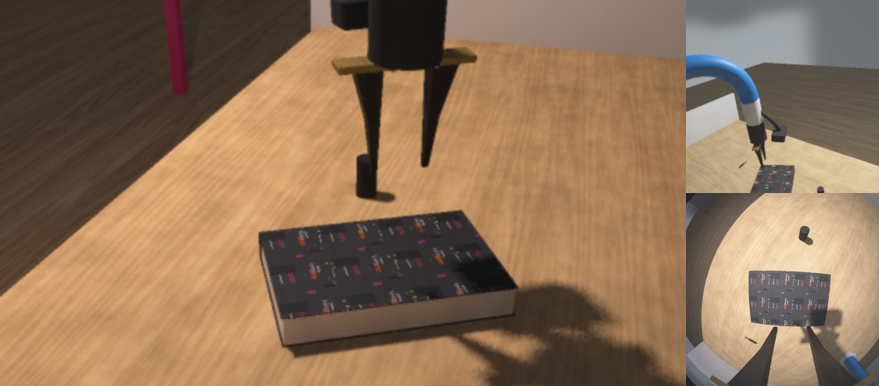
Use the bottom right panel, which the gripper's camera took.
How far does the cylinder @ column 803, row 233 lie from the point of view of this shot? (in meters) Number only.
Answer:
0.161
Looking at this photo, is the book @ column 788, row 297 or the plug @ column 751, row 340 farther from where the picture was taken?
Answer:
plug
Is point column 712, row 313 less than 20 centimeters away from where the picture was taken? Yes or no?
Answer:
No
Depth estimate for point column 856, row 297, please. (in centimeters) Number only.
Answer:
20.4
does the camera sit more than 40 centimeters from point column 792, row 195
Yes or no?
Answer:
No
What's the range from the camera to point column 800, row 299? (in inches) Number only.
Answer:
7.6
